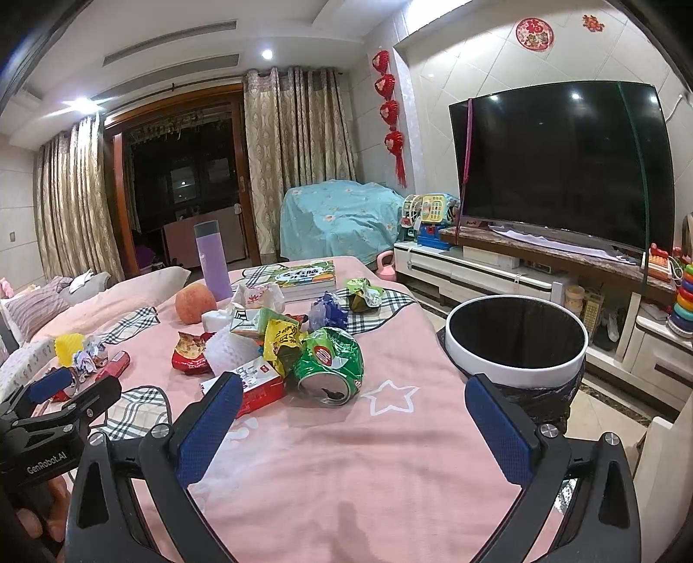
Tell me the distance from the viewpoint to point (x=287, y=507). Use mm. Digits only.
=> 146
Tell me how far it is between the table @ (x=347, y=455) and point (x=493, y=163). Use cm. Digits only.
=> 142.2
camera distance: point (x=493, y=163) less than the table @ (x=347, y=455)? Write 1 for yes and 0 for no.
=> 0
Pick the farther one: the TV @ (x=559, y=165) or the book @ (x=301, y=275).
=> TV
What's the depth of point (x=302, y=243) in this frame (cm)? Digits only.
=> 206.4
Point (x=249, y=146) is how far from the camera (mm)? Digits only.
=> 2076
